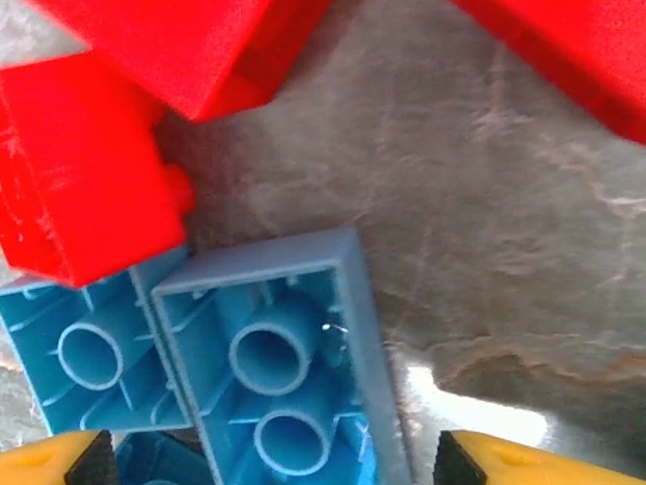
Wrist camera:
Q1. distance left right from fingers to the red brick at (77, 185), in cm? Reply in plain English.
A1. About 2.8 centimeters to the left, I think.

Q2. How far must the fingertips go to be at the blue brick at (287, 393), in cm? Reply in plain English.
A2. Around 1.1 centimeters to the blue brick at (287, 393).

Q3. How deep is the red brick at (77, 185) relative to the fingertips, in the gripper's pointing direction, in cm? Reply in plain English.
A3. Approximately 0.5 centimeters.

Q4. wrist view, how much up or down to line the jaws with the red brick at (77, 185), in cm? Reply in plain English.
A4. Offset is 4.7 centimeters up.

